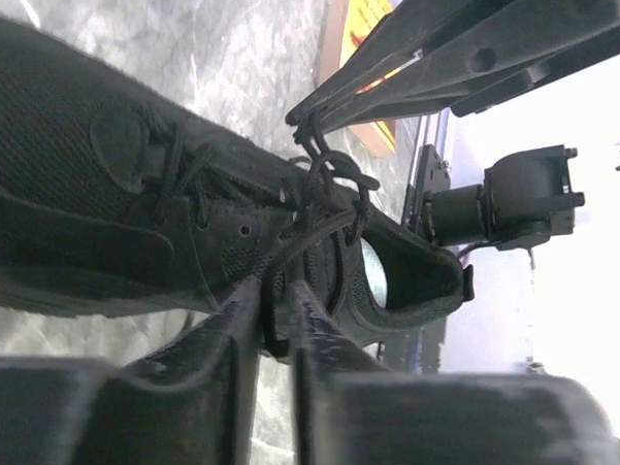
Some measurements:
Input: Distance of the point at <305, 334> from camera < 6 cm? Yes or no?
Output: No
Input: Let me check the distance from the point at <252, 294> to the point at <17, 275>. Give it in cm.
Output: 8.0
Input: How far from the camera would you say the point at <15, 251> is? Give it in cm.
Output: 13.1
Input: How far is the point at <26, 344> from me, looking through this camera? Give it in cm.
Output: 17.0
Input: What's the depth to the point at <252, 294>? Give it in cm.
Output: 12.7
Input: I'd like the distance from the camera to the point at <549, 271>. Give it in cm.
Output: 107.1
Input: Calculate the distance from the point at <549, 271> to the point at <305, 334>. Give it in cm.
Output: 113.1
